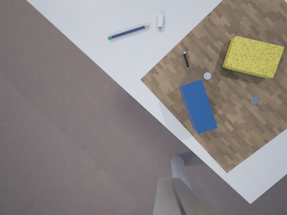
Could you work out how far sideways the hand has to go to line up with the block at [198, 106]? Answer: right: 0.107 m
Move the end effector until it points at the bolt — how far in each direction, sideways and vertical? Answer: right: 0.096 m / up: 0.135 m
What's the along-axis gap between the gripper tips and the sponge at [252, 57]? Answer: around 0.261 m
In this wrist-cam shot, is the sponge at [252, 57] right of the fingers? Return a boolean. Answer: true
My hand camera: how far up or down to the pencil from my aim? Answer: up: 0.205 m
